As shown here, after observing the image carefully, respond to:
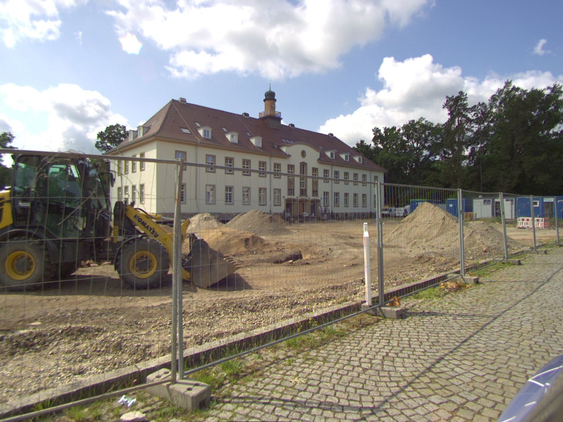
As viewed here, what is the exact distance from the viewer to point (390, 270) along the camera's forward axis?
999 cm

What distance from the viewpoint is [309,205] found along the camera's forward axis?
57.3 meters

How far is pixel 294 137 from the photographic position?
201 feet

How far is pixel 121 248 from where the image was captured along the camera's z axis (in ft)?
21.5

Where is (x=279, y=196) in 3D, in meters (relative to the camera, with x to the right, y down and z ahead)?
(-0.32, -2.14, 52.83)

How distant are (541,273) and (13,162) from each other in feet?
37.6

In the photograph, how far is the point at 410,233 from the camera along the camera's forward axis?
753 inches

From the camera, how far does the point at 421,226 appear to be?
18735 mm

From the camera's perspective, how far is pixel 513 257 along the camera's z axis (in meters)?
10.3

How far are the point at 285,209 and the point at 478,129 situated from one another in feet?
135

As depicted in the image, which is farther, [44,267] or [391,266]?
[391,266]

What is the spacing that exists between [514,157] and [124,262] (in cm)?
7168

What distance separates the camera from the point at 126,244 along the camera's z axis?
6.53m

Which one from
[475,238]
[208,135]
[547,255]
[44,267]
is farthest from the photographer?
[208,135]

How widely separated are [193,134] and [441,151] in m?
60.0

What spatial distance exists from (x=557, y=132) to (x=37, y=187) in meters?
80.7

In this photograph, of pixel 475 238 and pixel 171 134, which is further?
pixel 171 134

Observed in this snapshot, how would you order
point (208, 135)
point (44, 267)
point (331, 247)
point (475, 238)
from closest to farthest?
1. point (44, 267)
2. point (475, 238)
3. point (331, 247)
4. point (208, 135)

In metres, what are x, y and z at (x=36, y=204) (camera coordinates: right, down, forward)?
(-4.58, -0.11, 6.25)

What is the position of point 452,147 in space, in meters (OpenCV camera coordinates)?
(33.60, -12.01, 71.11)

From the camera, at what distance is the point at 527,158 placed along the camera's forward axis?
57.9 meters

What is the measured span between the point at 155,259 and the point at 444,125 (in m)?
76.6

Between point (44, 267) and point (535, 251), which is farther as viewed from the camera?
point (535, 251)
